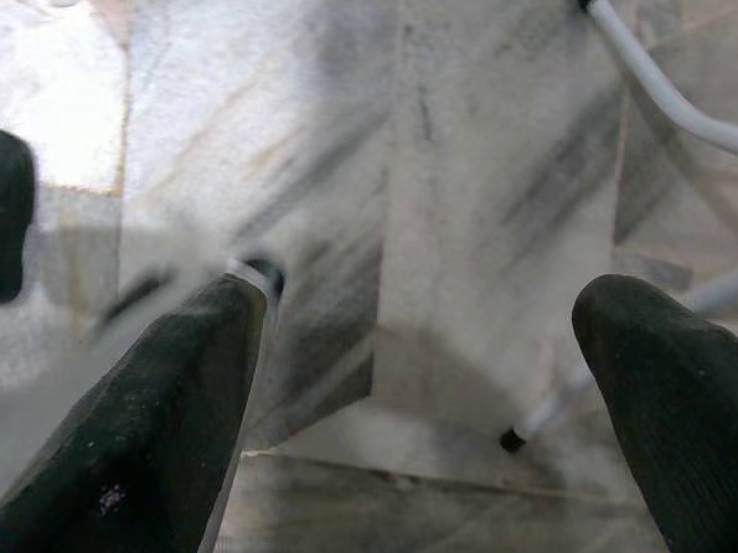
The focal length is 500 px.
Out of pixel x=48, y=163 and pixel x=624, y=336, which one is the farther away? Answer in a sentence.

It would be pixel x=48, y=163.

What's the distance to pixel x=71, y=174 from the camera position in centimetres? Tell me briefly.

Maybe 58.8 centimeters.

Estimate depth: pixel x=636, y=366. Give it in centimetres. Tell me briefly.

About 8.0 centimeters from the camera.

